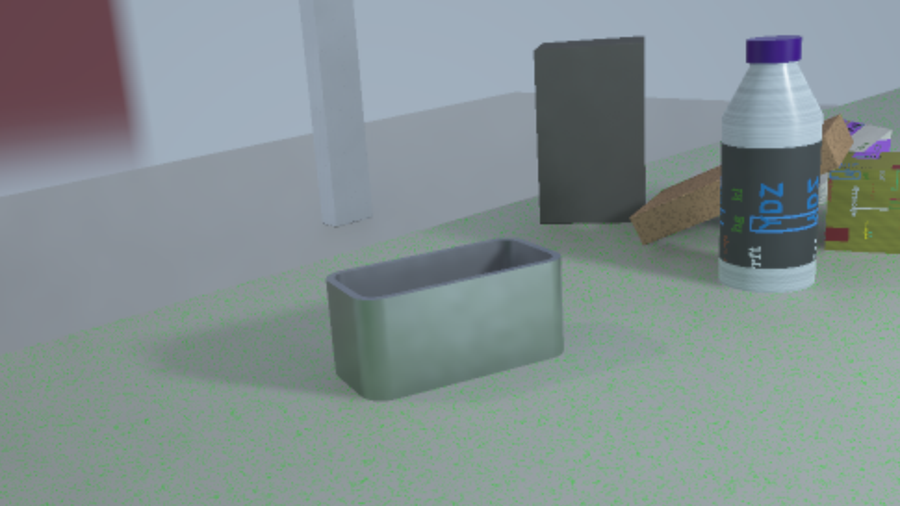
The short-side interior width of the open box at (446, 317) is 50 mm.
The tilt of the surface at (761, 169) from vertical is 0°.
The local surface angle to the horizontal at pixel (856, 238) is 90°.
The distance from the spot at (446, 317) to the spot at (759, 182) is 219 mm.
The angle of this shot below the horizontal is 16°.
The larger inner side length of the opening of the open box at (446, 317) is 110 mm.
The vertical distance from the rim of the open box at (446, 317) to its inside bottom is 49 mm.
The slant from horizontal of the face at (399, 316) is 90°.
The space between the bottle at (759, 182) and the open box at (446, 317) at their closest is 137 mm.
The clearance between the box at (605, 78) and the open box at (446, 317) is 233 mm.
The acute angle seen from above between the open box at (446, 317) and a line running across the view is 28°.
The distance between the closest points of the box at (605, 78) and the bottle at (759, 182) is 135 mm.
